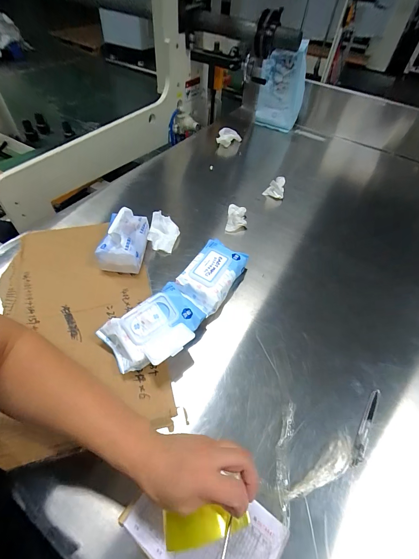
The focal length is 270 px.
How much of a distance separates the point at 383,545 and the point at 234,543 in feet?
0.695

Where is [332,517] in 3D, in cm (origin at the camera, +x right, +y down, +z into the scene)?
(17.9, 34.7, 39.1)

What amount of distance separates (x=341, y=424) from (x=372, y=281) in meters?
0.359

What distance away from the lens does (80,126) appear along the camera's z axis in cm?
239.1

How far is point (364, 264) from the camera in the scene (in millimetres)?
681

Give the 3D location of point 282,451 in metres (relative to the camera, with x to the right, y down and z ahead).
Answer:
(0.118, 0.277, 0.433)

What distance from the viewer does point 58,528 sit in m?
0.364

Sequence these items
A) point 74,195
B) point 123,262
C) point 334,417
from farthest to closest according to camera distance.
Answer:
point 74,195 > point 123,262 > point 334,417

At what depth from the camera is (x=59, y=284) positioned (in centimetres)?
60.0

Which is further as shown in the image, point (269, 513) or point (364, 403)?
point (364, 403)

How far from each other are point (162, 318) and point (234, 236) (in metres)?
0.350

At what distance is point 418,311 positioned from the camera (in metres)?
0.626

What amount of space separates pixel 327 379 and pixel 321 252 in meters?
0.340

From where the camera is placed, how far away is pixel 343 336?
1.924 ft

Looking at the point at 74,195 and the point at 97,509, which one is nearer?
the point at 97,509

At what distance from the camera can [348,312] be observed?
2.029 ft

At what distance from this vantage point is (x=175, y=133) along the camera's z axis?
45.47 inches

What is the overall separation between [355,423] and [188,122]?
1.157 meters

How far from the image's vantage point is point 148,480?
0.292m

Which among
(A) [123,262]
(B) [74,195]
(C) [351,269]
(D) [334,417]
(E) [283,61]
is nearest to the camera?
(D) [334,417]

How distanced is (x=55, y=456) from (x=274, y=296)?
503 millimetres

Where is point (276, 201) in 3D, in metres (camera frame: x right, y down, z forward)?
(0.217, -0.251, 0.869)

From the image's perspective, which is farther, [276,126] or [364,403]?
[276,126]
